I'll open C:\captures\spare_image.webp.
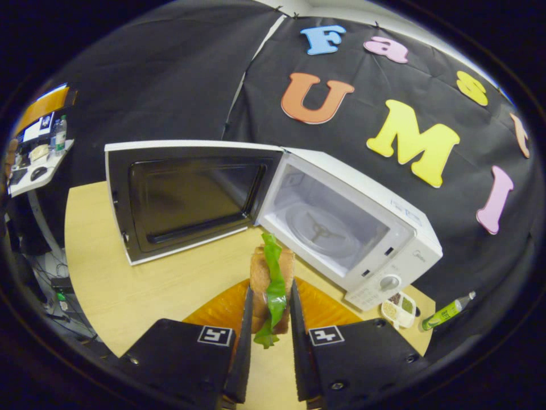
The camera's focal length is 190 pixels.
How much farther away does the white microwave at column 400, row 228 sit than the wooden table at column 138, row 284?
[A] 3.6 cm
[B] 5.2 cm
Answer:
[B] 5.2 cm
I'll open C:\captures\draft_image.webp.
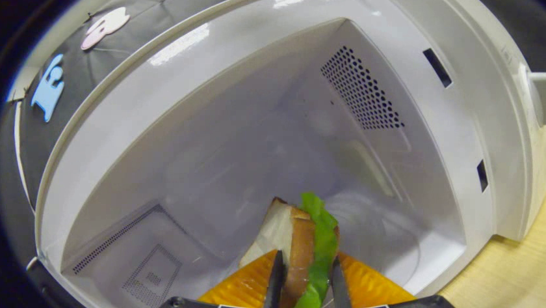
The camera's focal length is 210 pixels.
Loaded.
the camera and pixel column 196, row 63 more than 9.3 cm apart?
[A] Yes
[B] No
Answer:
[B] No
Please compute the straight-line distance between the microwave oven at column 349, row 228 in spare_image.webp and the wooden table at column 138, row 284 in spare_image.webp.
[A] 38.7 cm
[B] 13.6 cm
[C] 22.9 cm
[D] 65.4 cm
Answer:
[D] 65.4 cm
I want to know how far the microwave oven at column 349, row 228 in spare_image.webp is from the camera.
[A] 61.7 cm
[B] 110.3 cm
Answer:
[A] 61.7 cm
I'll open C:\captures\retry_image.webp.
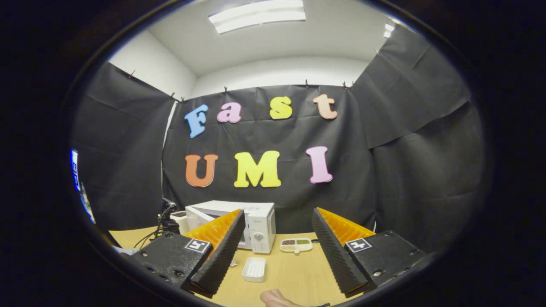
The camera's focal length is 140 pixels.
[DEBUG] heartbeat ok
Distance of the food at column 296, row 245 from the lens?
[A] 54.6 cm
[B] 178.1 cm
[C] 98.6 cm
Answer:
[A] 54.6 cm
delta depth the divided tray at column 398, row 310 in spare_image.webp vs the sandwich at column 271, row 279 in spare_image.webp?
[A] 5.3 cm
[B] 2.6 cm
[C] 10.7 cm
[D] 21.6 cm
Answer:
[D] 21.6 cm
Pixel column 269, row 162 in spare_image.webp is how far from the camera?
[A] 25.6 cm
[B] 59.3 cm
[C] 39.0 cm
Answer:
[C] 39.0 cm
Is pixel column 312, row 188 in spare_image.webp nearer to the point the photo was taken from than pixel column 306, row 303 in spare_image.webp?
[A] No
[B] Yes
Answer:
[A] No
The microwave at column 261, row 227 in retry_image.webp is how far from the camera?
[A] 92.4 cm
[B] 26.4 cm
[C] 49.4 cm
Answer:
[C] 49.4 cm
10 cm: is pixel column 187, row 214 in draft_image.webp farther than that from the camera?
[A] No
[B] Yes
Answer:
[B] Yes
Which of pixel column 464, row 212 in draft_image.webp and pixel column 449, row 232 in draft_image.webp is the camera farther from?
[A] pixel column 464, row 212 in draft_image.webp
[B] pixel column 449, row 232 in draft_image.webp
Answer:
[B] pixel column 449, row 232 in draft_image.webp
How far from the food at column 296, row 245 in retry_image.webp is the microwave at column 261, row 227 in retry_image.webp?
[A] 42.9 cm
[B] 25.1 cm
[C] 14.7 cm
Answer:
[B] 25.1 cm
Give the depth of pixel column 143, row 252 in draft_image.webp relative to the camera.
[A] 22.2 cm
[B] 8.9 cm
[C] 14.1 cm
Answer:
[A] 22.2 cm
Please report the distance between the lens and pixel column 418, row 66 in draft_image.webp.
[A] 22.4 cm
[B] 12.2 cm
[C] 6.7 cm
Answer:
[C] 6.7 cm
